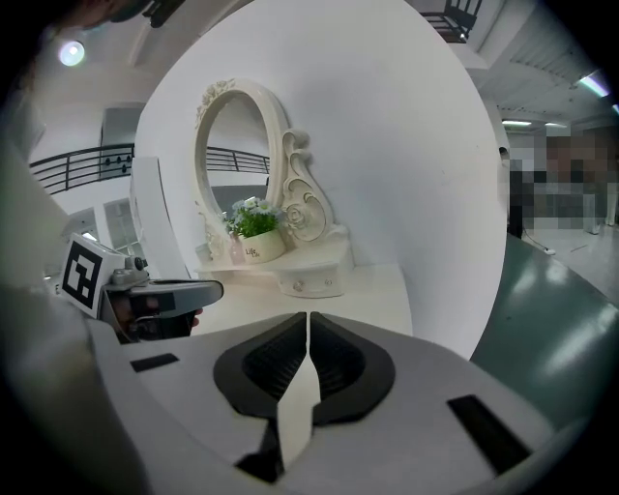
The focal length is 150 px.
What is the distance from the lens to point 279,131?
334 millimetres

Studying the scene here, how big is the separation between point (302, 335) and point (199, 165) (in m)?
0.822

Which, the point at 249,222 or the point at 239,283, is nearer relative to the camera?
the point at 249,222

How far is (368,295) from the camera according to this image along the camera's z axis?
279mm

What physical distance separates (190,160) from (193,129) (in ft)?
0.513

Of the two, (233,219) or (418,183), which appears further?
(233,219)

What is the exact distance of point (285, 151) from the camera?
351 mm

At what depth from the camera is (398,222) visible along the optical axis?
1.093 ft

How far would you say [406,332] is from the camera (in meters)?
0.171

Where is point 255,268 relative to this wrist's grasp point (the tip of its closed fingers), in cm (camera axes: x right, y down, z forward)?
(-14.0, 1.0, 26.1)

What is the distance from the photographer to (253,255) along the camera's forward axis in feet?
1.246

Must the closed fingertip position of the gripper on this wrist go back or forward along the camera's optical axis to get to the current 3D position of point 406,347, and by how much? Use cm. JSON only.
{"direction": "back", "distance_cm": 5.1}

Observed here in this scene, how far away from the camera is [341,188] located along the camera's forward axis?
367 millimetres

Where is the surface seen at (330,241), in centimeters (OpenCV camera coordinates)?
(5.0, -0.8, 38.8)

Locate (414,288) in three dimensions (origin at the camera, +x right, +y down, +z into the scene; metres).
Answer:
(0.295, 0.128, 0.360)

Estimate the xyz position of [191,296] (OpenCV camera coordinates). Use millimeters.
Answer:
(-127, 55, 123)

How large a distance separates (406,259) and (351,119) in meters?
0.390

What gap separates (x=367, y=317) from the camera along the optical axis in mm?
225

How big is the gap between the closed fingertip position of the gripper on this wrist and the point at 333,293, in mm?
210

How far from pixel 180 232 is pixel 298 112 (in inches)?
46.75

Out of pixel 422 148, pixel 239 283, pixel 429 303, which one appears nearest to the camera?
pixel 422 148

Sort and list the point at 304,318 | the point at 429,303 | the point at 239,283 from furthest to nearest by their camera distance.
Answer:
the point at 239,283 > the point at 429,303 > the point at 304,318

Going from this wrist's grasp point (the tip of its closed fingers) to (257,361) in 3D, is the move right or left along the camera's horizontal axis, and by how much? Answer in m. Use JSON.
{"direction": "left", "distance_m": 0.018}

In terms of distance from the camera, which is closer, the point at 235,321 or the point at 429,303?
the point at 235,321

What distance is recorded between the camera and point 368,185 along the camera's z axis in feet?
1.106

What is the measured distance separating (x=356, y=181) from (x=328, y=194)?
0.272ft

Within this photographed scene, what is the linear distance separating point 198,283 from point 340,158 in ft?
1.284
